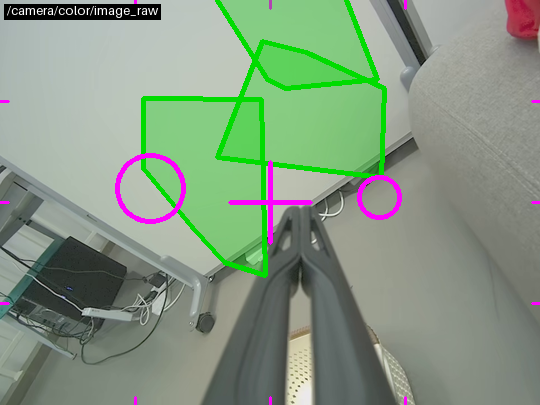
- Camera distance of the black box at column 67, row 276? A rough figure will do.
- 1738 mm
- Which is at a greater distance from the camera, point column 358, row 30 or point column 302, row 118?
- Point column 302, row 118
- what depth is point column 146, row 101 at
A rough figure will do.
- 690 mm
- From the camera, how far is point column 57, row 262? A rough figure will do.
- 1753 mm
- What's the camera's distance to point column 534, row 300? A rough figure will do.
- 217 mm
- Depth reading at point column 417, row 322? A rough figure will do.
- 488 mm
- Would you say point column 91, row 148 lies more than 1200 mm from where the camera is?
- No
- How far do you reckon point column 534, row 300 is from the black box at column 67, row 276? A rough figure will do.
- 2129 mm
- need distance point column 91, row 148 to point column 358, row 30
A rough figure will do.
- 728 mm
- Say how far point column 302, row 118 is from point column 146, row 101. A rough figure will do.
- 383 mm
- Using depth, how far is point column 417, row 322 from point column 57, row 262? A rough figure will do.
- 2003 mm
